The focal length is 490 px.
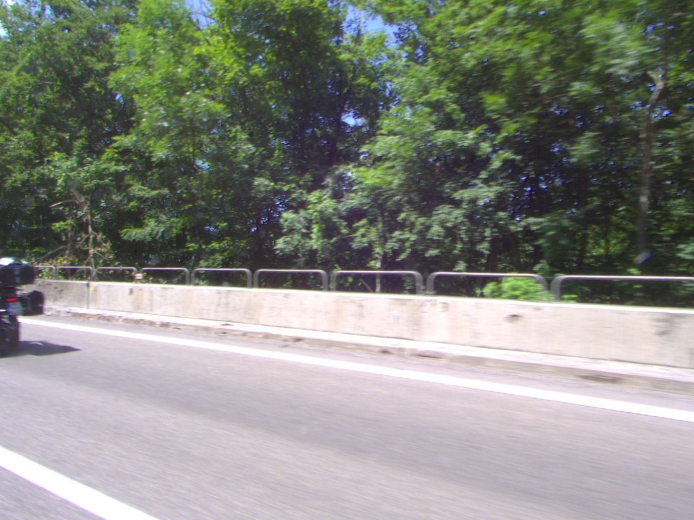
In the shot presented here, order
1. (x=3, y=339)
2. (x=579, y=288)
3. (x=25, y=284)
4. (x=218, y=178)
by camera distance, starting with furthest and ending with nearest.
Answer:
(x=218, y=178)
(x=579, y=288)
(x=3, y=339)
(x=25, y=284)

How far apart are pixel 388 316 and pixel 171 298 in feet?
19.5

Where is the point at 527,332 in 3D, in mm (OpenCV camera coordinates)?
(2647, 1019, 7005)

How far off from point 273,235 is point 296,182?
12.4 ft

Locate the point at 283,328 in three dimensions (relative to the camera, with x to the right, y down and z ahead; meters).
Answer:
(-1.22, 1.28, 9.60)

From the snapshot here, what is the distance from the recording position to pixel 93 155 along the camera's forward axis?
23524mm

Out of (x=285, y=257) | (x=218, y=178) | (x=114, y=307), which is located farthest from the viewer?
(x=285, y=257)

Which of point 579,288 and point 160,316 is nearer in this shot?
point 579,288

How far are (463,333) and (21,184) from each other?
74.0ft

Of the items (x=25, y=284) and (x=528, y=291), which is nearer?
(x=25, y=284)

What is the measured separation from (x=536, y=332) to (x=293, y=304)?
4680mm

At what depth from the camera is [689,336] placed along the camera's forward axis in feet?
19.1

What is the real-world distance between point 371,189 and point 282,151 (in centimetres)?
680

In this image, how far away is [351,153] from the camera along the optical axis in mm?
18210

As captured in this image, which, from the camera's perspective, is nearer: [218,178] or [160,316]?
[160,316]

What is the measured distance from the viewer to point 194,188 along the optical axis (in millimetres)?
16776

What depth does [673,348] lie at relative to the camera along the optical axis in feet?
19.4

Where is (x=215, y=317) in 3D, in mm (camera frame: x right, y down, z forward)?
(-2883, 1223, 10930)

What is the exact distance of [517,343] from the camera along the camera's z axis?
23.1 feet

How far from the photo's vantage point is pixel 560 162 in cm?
1392

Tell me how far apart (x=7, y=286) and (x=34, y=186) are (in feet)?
69.1

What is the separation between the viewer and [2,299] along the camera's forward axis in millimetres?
7422

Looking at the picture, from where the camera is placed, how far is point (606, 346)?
6.37 metres
